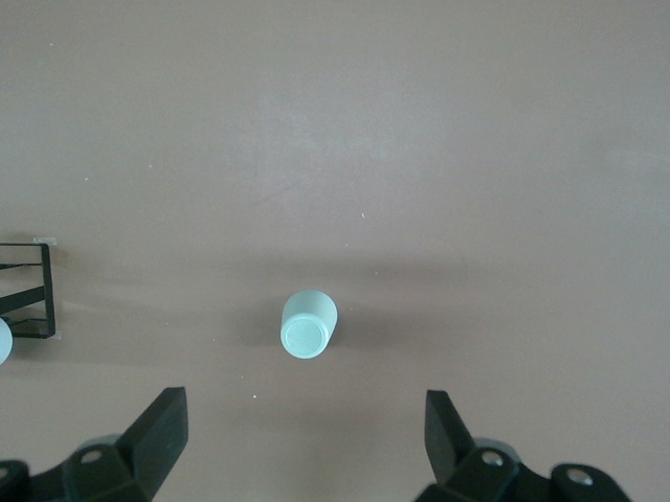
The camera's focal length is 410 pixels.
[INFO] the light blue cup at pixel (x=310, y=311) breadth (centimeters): 6.3
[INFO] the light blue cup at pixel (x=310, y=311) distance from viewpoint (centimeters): 48.1
